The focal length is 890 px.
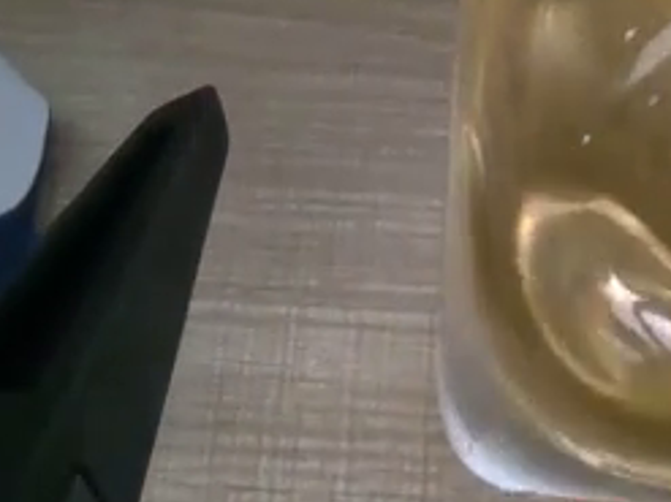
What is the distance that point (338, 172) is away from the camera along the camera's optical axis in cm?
20.5

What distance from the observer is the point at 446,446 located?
0.609ft

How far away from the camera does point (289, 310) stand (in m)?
0.197

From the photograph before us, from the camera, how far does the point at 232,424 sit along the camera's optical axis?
0.625ft

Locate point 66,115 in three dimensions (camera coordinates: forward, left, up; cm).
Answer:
(21.6, 6.0, 3.2)

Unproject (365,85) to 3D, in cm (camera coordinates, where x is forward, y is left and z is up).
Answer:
(21.1, -0.8, 4.0)

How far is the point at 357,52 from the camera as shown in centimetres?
21.4

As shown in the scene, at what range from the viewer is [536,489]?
0.180 meters

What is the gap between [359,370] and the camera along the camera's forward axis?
0.191m

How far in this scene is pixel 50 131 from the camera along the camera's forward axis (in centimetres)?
21.6

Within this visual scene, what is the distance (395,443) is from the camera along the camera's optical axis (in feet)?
0.610

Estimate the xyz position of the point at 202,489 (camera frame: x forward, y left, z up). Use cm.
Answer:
(18.7, 2.5, -4.6)
